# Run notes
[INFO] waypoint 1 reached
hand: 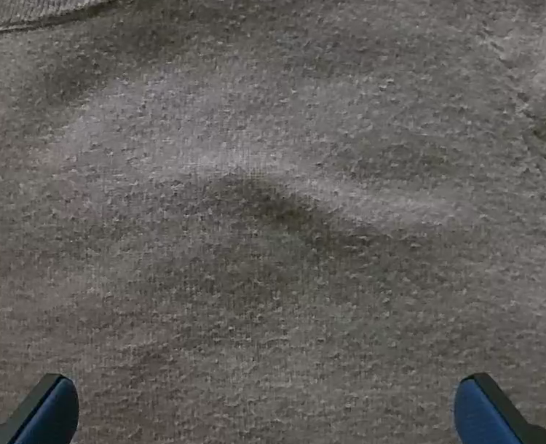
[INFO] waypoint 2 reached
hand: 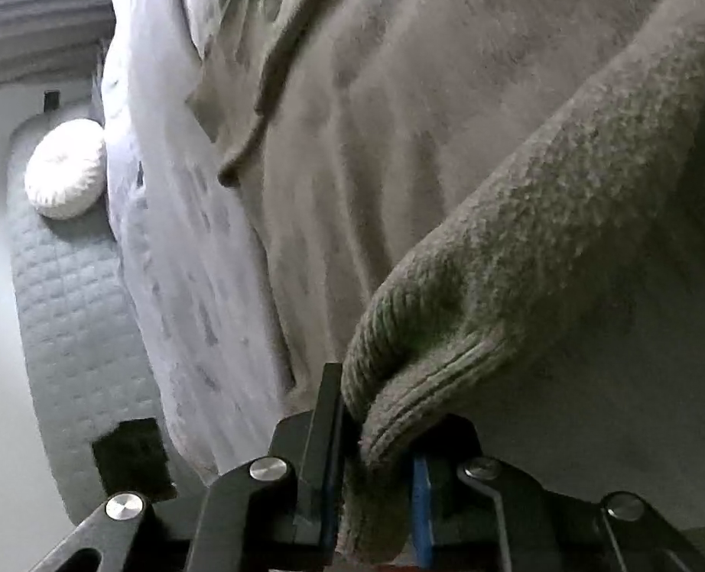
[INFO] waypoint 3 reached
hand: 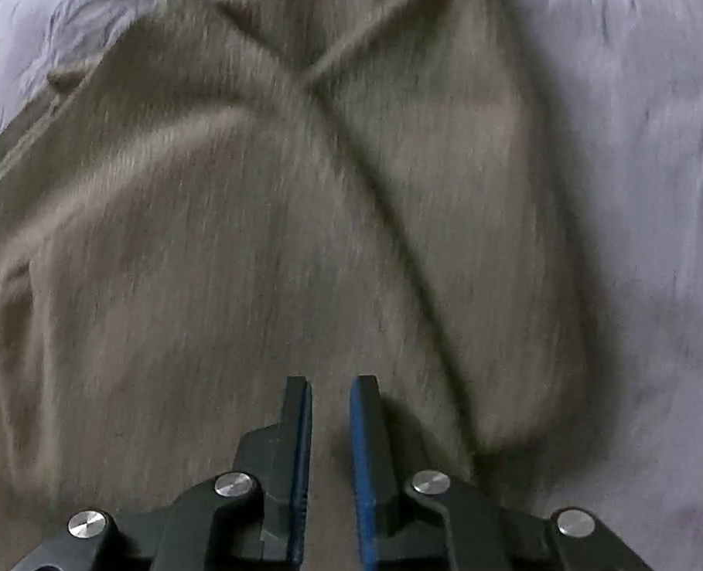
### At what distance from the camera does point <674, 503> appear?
~0.098 m

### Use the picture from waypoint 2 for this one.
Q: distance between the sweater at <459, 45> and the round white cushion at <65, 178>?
~1.571 m

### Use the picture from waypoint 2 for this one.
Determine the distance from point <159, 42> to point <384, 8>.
~0.536 m

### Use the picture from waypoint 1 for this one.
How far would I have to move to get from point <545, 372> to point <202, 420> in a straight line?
~0.109 m

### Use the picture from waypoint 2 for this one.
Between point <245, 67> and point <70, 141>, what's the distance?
~1.419 m

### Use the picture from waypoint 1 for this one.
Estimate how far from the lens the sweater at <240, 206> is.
~0.134 m

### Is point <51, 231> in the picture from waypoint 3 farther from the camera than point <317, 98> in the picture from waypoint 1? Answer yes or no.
Yes

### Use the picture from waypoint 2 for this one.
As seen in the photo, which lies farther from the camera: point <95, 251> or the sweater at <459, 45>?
Point <95, 251>

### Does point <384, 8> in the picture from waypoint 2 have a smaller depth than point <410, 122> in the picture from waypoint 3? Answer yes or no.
No

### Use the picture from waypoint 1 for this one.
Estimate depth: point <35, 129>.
~0.144 m

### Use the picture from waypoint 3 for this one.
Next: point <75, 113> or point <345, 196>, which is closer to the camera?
Point <345, 196>

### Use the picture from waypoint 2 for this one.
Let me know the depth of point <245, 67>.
~0.358 m

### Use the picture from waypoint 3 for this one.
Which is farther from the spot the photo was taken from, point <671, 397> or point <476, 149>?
Point <476, 149>

